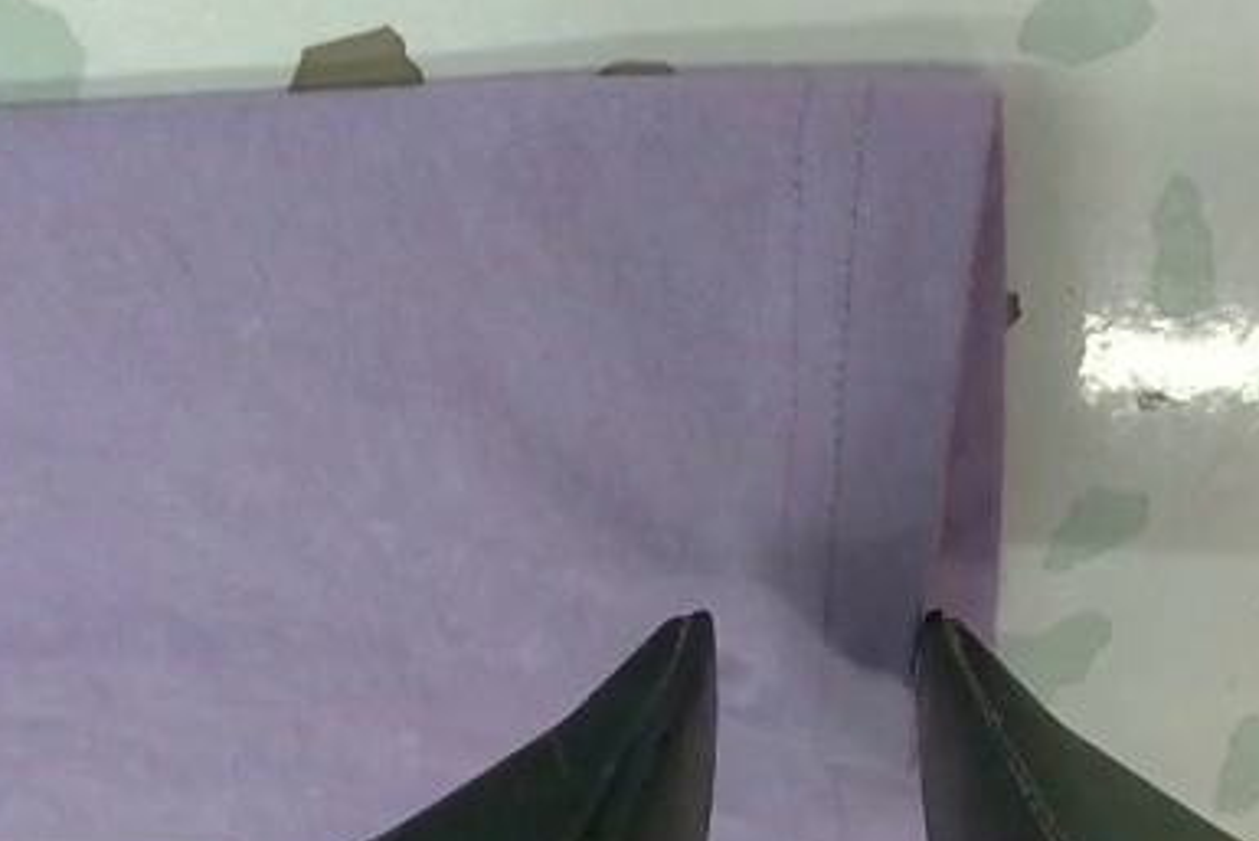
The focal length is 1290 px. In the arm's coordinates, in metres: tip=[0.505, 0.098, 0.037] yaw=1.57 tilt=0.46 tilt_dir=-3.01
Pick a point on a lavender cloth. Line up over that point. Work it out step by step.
Lavender cloth: pixel (233, 456)
Where the gripper would land: (823, 561)
Offset right in the image ≈ -0.078 m
Offset up in the image ≈ 0.011 m
Image right, in the arm's axes = (cos(yaw), sin(yaw)) = (cos(1.57), sin(1.57)) = (0.001, 1.000)
Image up, in the arm's axes = (-sin(yaw), cos(yaw)) = (-1.000, 0.001)
Move = offset right * image right + offset up * image up = -0.078 * (0.001, 1.000) + 0.011 * (-1.000, 0.001) = (-0.011, -0.078) m
New position = tip + move = (0.505, 0.098) + (-0.011, -0.078) = (0.494, 0.020) m
Length of the move = sqrt((-0.011)^2 + (-0.078)^2) = 0.079 m
Already lined up (within 0.02 m)? 0.079 >= 0.02, so no
